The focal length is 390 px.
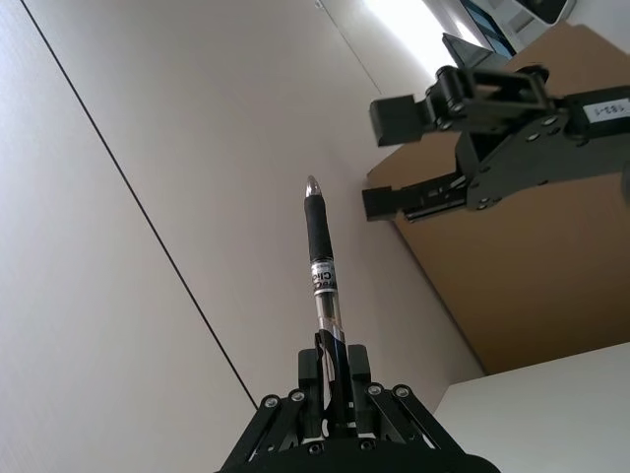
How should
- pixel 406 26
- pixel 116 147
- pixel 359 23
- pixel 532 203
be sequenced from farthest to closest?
1. pixel 406 26
2. pixel 359 23
3. pixel 532 203
4. pixel 116 147

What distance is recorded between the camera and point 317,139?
89.4 cm

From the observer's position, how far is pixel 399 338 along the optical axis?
79.2cm

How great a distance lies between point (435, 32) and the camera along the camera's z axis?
1820 mm

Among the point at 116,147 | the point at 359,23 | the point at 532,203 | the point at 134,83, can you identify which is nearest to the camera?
the point at 116,147

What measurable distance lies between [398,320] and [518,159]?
675 mm

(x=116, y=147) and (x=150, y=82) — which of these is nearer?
(x=116, y=147)

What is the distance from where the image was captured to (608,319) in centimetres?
72.8

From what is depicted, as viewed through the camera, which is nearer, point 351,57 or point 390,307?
point 390,307

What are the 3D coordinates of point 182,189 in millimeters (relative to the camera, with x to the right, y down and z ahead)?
(-215, -66, 620)

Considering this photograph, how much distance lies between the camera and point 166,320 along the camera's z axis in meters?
0.52

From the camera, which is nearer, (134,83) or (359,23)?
(134,83)

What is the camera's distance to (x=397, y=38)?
4.831 feet

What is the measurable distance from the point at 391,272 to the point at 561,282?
334 millimetres

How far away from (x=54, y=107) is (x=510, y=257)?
0.84 m

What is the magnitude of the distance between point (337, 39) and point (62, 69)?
2.683 ft

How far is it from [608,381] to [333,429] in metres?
0.65

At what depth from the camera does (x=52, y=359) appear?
42.0 centimetres

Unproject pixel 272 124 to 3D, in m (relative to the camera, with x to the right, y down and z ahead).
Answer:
(-0.094, -0.224, 0.819)

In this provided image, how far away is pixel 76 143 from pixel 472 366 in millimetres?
906

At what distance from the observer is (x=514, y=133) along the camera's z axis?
0.16 meters

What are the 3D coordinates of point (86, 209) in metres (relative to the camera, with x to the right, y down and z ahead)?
(-0.308, -0.028, 0.515)

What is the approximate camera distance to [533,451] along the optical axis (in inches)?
20.99
